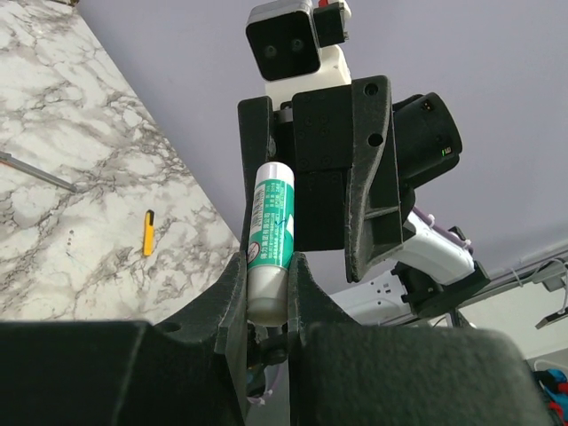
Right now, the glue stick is 13 millimetres from the gripper tips.
